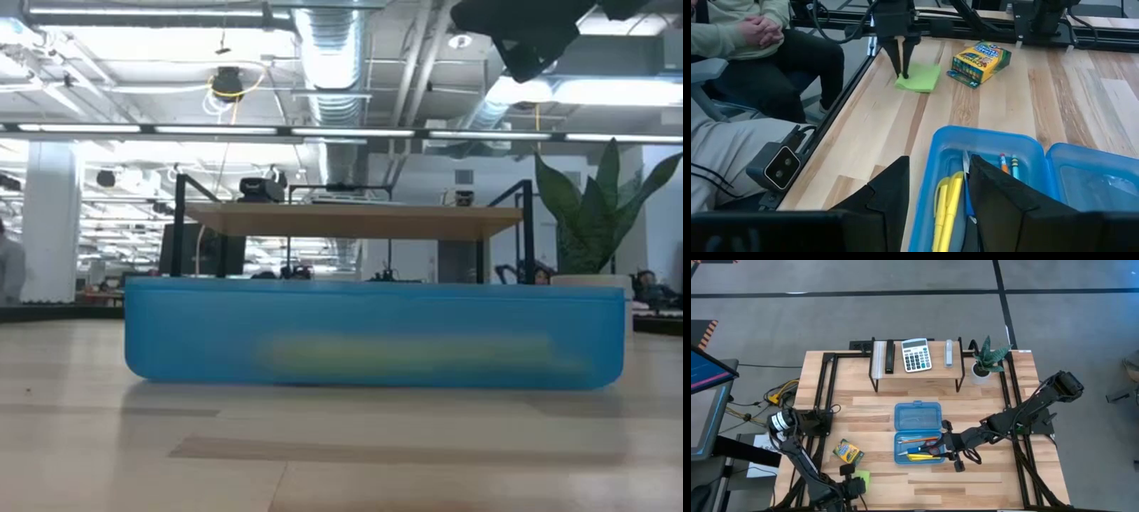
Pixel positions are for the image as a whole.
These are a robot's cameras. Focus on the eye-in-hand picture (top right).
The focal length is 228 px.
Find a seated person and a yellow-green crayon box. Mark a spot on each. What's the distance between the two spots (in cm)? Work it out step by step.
Seated person: at (754, 28), depth ≈ 82.6 cm
Yellow-green crayon box: at (982, 62), depth ≈ 42.1 cm
Difference across the image ≈ 76.1 cm
Depth difference = 82.6 − 42.1 = 40.5 cm
Straight-line distance = √(difference across the image² + depth difference²) = √(76.1² + 40.5²) = 86.2 cm
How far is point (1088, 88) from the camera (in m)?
0.412
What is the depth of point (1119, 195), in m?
0.274
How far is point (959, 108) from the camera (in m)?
0.386
